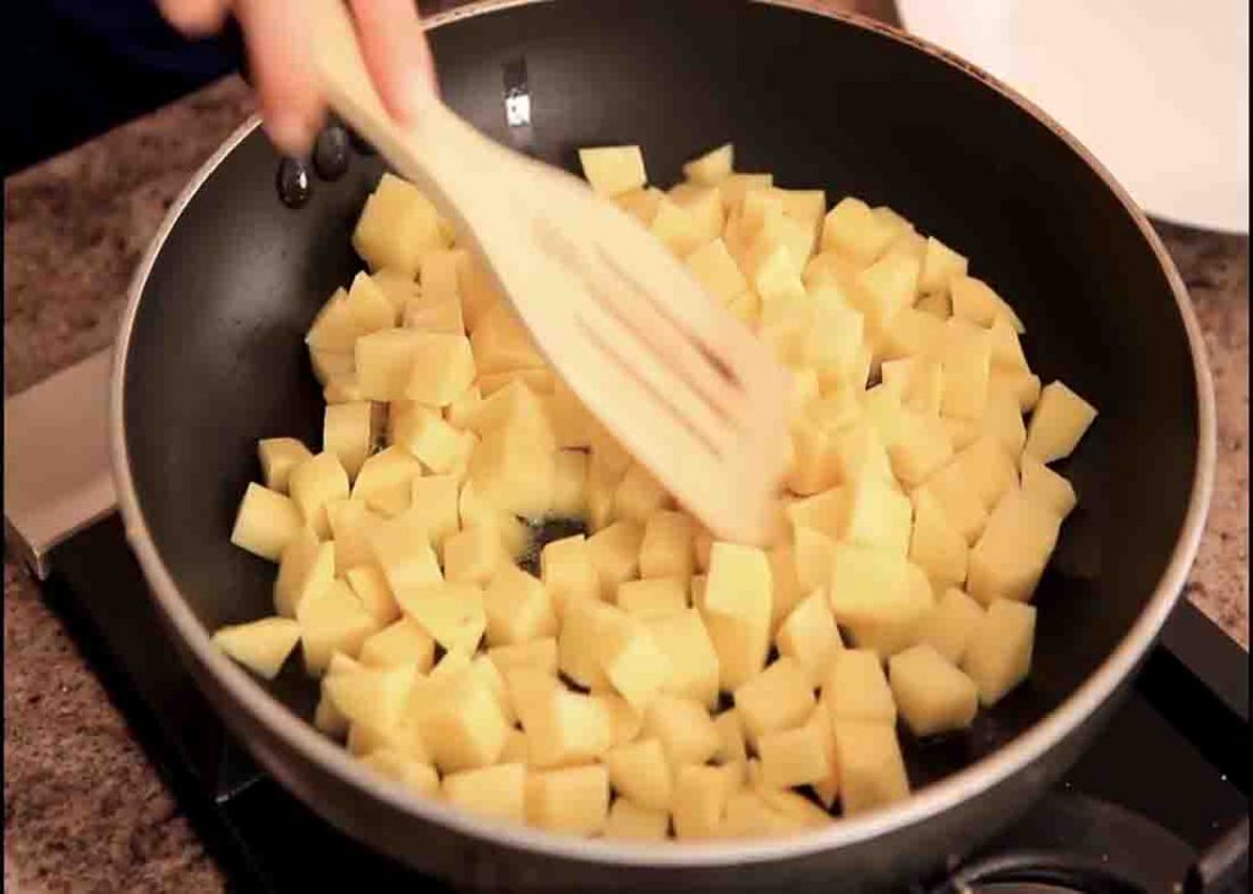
[INFO] the diced potato cube seen at [738, 610] to the potato chunk pile seen at [646, 590] straight line: 2.7 cm.
[INFO] the spot at pixel [140, 214] farther than the potato chunk pile seen at [646, 590] by: 16.1 cm.
[INFO] closest to lens, the spot at pixel [920, 67] or the spot at pixel [848, 675]: The spot at pixel [848, 675].
[INFO] distance the spot at pixel [140, 214] to the spot at pixel [382, 516]: 18.6 cm.
[INFO] depth to the diced potato cube seen at [738, 610]: 54.7 cm.
[INFO] 3D dist the spot at pixel [920, 67] to the spot at pixel [848, 675]: 18.2 cm.
